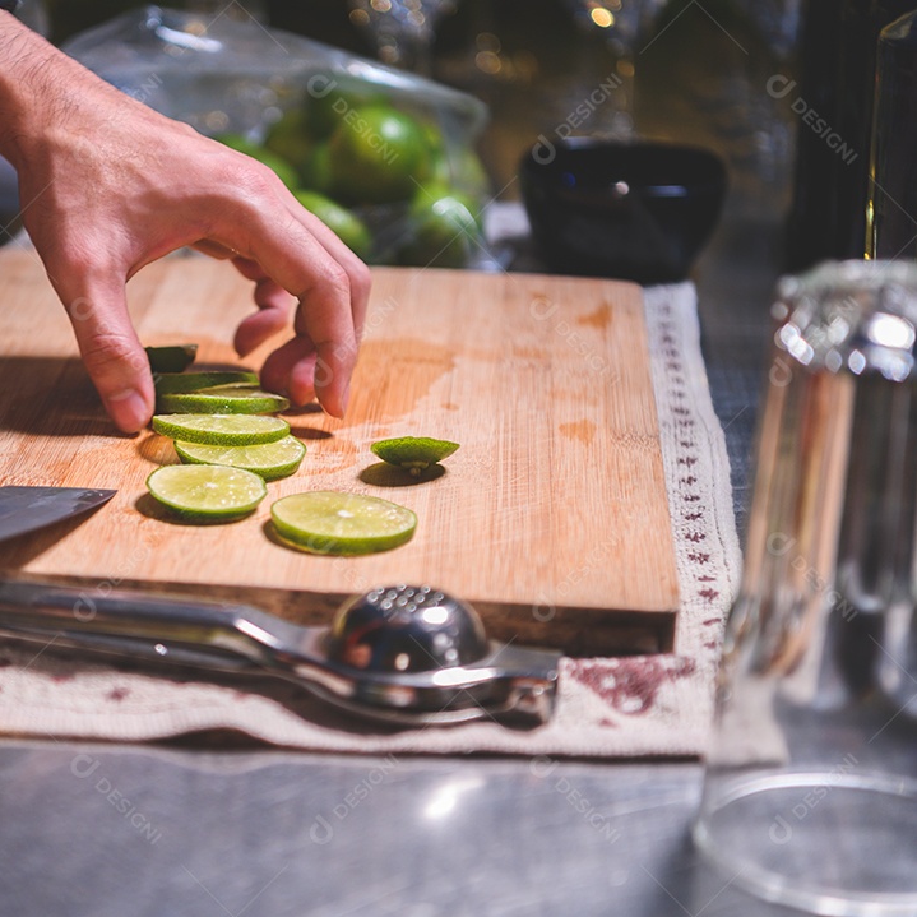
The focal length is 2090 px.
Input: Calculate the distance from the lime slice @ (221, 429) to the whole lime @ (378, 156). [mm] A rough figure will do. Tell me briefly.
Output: About 319 mm.
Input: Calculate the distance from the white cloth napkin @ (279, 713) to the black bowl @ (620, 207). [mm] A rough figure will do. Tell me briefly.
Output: About 452 mm.
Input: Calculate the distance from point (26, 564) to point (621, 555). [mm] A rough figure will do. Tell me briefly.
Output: About 201 mm.
